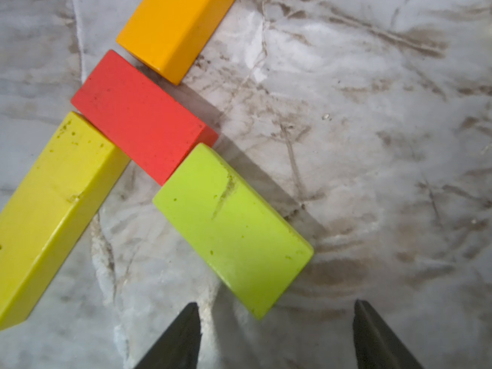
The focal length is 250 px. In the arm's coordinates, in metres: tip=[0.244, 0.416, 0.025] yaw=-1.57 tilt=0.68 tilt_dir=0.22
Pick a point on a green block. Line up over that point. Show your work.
Green block: at (239, 234)
Spot straight below the gripper: (282, 309)
Error right in the picture ≈ -0.014 m
Error up in the picture ≈ 0.028 m
Picture right, in the arm's axes = (cos(yaw), sin(yaw)) = (cos(-1.57), sin(-1.57)) = (0.001, -1.000)
Picture up, in the arm's axes = (-sin(yaw), cos(yaw)) = (1.000, 0.001)
Move = error right × picture right + error up × picture up = -0.014 × (0.001, -1.000) + 0.028 × (1.000, 0.001) = (0.028, 0.014) m
Target = tip + move = (0.244, 0.416) + (0.028, 0.014) = (0.272, 0.430) m
Distance to move = √(0.028² + 0.014²) = 0.031 m
Lined up to begin with (within 0.02 m)? 0.031 ≥ 0.02, so no
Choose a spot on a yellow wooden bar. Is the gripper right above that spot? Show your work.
Yellow wooden bar: at (1, 283)
Spot straight below the gripper: (282, 309)
Error right in the picture ≈ -0.116 m
Error up in the picture ≈ 0.008 m
Picture right, in the arm's axes = (cos(yaw), sin(yaw)) = (cos(-1.57), sin(-1.57)) = (0.001, -1.000)
Picture up, in the arm's axes = (-sin(yaw), cos(yaw)) = (1.000, 0.001)
Move = error right × picture right + error up × picture up = -0.116 × (0.001, -1.000) + 0.008 × (1.000, 0.001) = (0.008, 0.116) m
Target = tip + move = (0.244, 0.416) + (0.008, 0.116) = (0.252, 0.532) m
Distance to move = √(0.008² + 0.116²) = 0.116 m
Lined up (within 0.02 m)? 0.116 ≥ 0.02, so no
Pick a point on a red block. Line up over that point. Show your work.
Red block: at (131, 111)
Spot straight below the gripper: (282, 309)
Error right in the picture ≈ -0.062 m
Error up in the picture ≈ 0.075 m
Picture right, in the arm's axes = (cos(yaw), sin(yaw)) = (cos(-1.57), sin(-1.57)) = (0.001, -1.000)
Picture up, in the arm's axes = (-sin(yaw), cos(yaw)) = (1.000, 0.001)
Move = error right × picture right + error up × picture up = -0.062 × (0.001, -1.000) + 0.075 × (1.000, 0.001) = (0.075, 0.062) m
Target = tip + move = (0.244, 0.416) + (0.075, 0.062) = (0.319, 0.478) m
Distance to move = √(0.075² + 0.062²) = 0.097 m
Lined up to begin with (within 0.02 m)? 0.097 ≥ 0.02, so no
